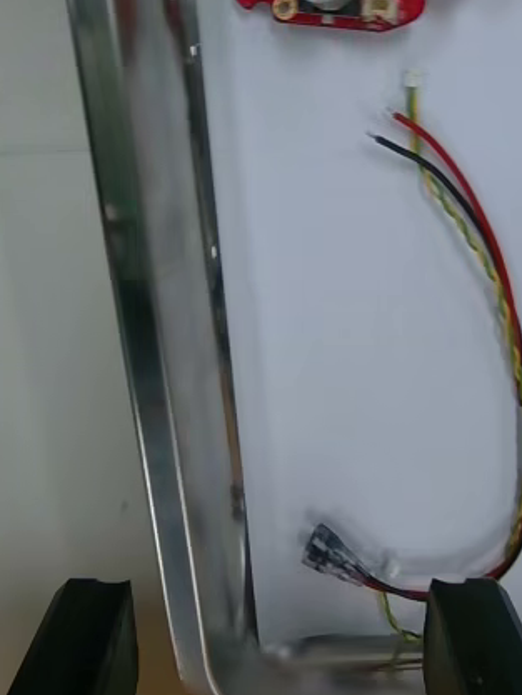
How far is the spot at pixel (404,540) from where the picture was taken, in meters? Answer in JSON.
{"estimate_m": 0.226}

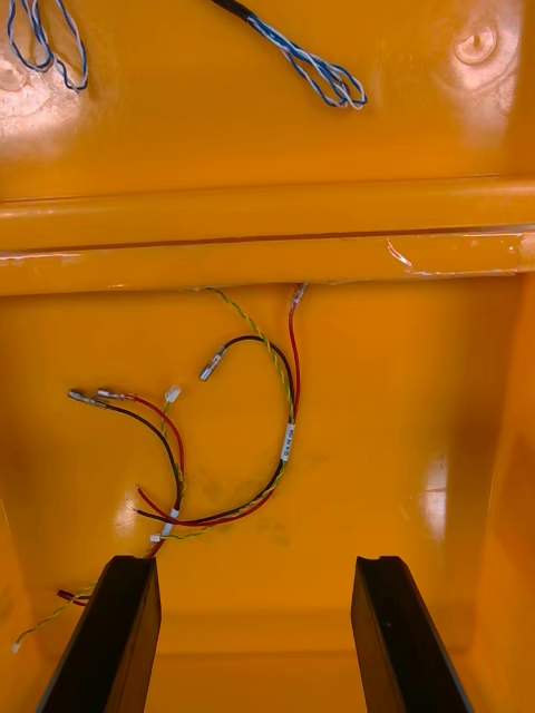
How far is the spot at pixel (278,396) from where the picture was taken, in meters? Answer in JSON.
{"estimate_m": 0.243}

